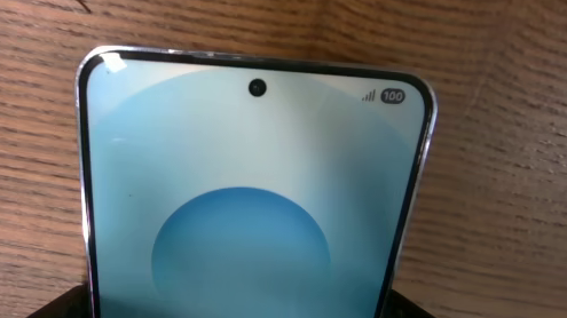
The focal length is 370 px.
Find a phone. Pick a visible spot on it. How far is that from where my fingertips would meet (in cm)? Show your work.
Where the fingertips would meet: at (234, 307), depth: about 9.5 cm
Phone: at (253, 153), depth: about 7.3 cm
Ahead = object depth - fingertip depth = 7.3 - 9.5 = -2.2 cm
Right of the fingertips: about 0.4 cm
Down from the fingertips: about -3.8 cm
Distance = sqrt(ahead^2 + right^2 + down^2) = sqrt((-2.2)^2 + 0.4^2 + (-3.8)^2) = 4.4 cm
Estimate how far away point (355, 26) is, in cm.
7.5
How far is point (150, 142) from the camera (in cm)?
7.3
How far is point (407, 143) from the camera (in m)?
0.07
